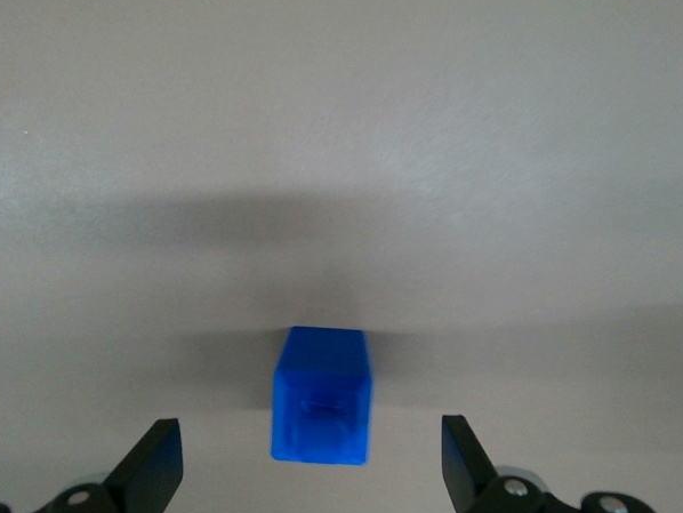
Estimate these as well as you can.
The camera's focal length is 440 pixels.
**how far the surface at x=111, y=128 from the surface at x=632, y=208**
Approx. 301 millimeters.

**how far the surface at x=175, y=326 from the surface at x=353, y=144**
Approx. 152 millimeters.

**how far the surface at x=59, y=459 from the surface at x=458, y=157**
Approx. 314 millimeters.

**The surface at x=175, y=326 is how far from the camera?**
Approx. 267 millimeters.

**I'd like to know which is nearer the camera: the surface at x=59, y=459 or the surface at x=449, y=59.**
The surface at x=449, y=59.

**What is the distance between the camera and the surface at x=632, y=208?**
Approx. 250 millimeters.

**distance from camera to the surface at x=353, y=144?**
Approx. 249 millimeters.

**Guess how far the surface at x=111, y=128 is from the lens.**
Approx. 250 millimeters.

